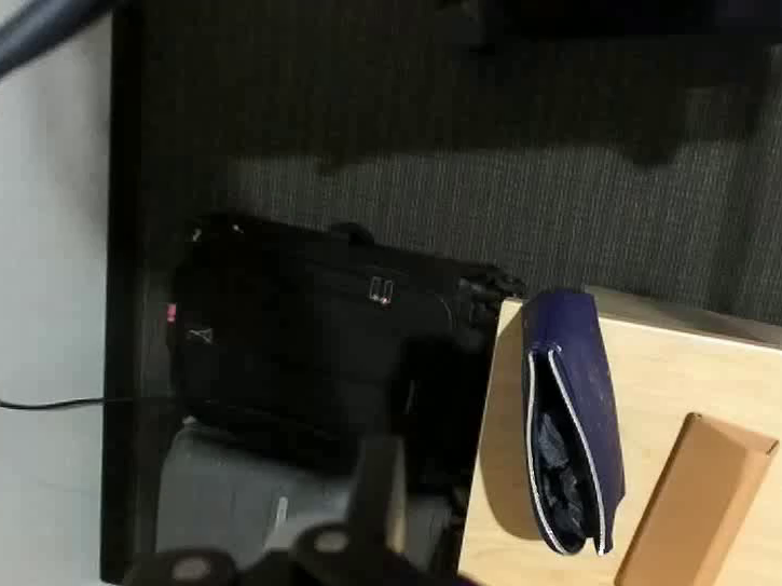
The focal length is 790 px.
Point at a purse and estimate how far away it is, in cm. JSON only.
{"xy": [567, 381], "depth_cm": 51.3}
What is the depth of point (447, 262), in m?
1.33
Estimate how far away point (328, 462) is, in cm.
132.7
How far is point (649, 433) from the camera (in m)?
0.63
